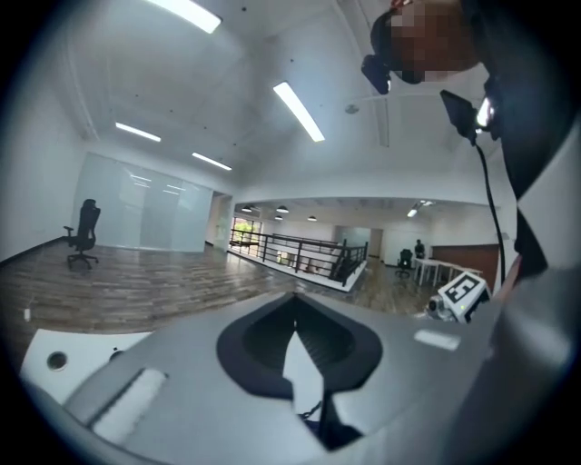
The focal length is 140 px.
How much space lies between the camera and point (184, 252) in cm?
352.9

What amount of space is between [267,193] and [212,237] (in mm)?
2964

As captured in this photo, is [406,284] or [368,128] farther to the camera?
[406,284]

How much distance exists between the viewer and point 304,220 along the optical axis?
5424mm

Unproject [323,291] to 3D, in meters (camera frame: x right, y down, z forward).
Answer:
(0.659, 1.302, 2.602)

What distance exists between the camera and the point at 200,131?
2.96 metres

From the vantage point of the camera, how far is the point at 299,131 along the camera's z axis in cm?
288.1

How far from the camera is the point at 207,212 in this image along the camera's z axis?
167.91 inches

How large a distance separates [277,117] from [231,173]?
300.2 centimetres

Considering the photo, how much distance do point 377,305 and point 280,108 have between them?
426.3cm

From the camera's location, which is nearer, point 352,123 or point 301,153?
point 352,123

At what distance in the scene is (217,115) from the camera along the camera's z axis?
249.7 cm

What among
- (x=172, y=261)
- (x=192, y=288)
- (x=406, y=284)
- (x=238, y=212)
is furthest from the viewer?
(x=238, y=212)

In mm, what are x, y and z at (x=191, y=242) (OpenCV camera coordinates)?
(-3238, 479, 3849)

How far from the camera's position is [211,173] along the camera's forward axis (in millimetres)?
4164

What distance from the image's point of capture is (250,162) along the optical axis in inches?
178.69

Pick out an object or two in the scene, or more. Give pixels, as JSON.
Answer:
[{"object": "chair", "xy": [83, 235]}, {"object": "disc", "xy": [56, 361]}, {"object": "railing", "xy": [299, 251]}]

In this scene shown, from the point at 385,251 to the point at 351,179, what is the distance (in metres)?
4.00
